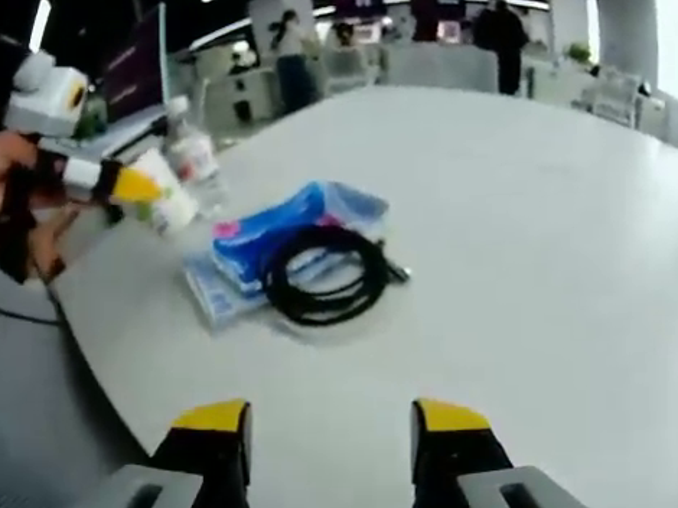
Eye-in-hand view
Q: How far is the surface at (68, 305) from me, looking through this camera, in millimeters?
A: 308 millimeters
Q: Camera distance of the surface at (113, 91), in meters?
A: 0.548 meters
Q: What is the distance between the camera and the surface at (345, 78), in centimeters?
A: 265.1 centimeters
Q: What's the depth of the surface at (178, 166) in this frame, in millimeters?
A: 356 millimeters
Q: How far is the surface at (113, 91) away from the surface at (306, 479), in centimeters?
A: 89.5 centimeters
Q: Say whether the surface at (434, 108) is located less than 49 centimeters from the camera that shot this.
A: No
